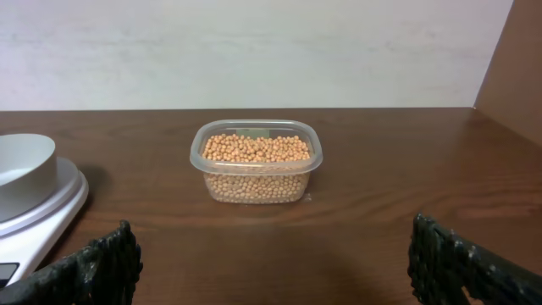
The bowl at (27,149) is the target; the vertical direction the scale at (30,232) needs to travel in the image is up.
The gripper backs away from the bowl at (27,149) by moving to the right.
The sideways direction that takes the gripper toward the scale at (30,232) is left.
